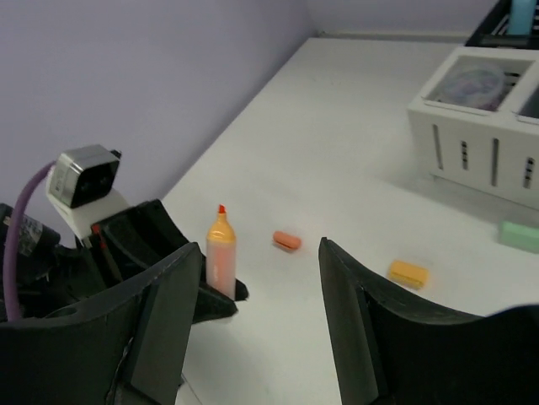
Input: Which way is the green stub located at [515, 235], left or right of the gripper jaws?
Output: right
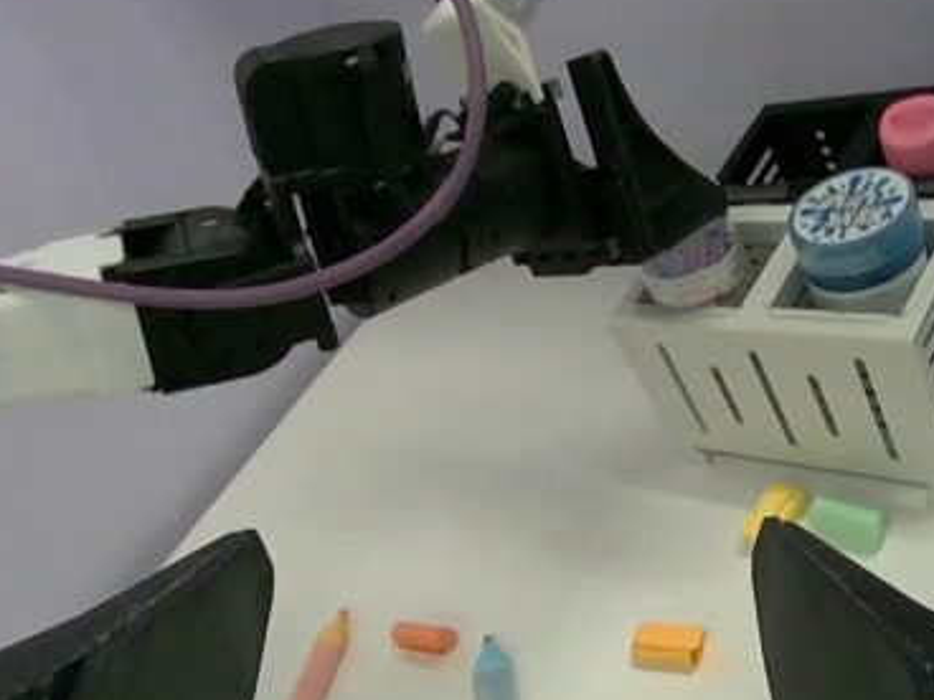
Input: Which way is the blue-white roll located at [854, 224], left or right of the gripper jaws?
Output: right
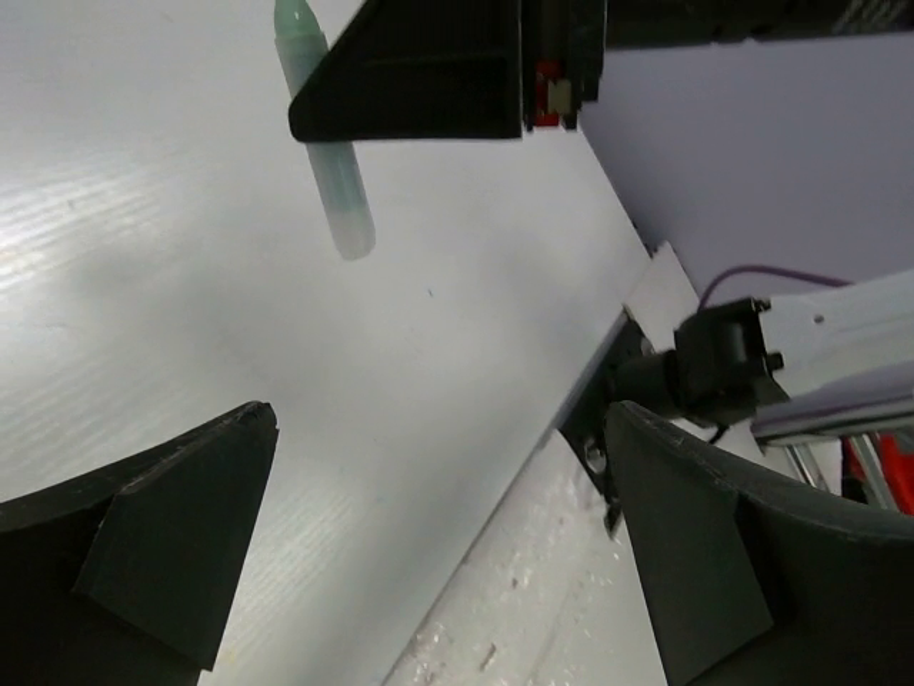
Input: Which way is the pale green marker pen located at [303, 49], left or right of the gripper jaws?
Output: left
